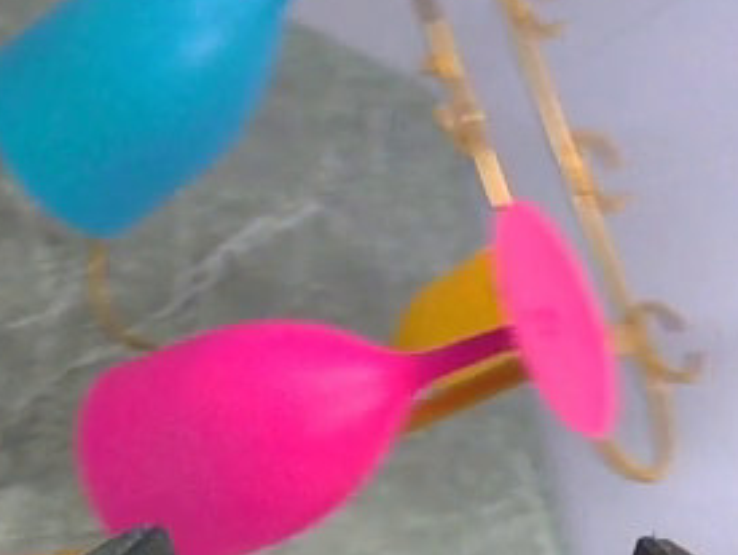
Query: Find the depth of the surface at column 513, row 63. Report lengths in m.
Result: 1.073 m
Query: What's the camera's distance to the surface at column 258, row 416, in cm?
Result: 32.4 cm
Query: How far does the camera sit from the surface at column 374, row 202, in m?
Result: 0.934 m
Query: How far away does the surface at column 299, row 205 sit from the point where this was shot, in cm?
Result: 84.8 cm
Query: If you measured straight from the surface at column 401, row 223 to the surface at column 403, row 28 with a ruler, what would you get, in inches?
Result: 7.7 in
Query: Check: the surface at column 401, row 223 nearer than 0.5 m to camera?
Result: No
